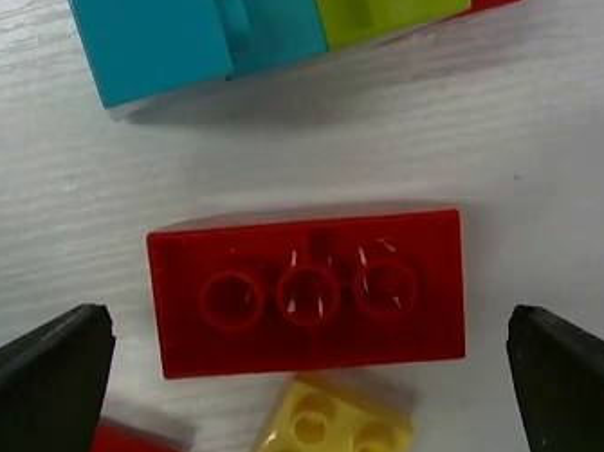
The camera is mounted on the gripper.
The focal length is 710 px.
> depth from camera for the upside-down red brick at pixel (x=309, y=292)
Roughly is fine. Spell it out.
one hundred forty-six millimetres
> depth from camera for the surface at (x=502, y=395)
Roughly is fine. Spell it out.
one hundred seventy-one millimetres
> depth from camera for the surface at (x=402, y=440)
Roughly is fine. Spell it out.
one hundred sixty-four millimetres
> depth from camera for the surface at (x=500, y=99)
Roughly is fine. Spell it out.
one hundred fifty-eight millimetres
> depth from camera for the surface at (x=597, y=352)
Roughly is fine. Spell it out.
one hundred twelve millimetres
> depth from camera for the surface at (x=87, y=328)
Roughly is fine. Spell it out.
one hundred thirty-eight millimetres
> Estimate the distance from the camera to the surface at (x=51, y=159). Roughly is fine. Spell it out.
one hundred sixty-two millimetres
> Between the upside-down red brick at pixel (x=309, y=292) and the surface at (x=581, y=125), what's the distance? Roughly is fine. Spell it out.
seventy-two millimetres
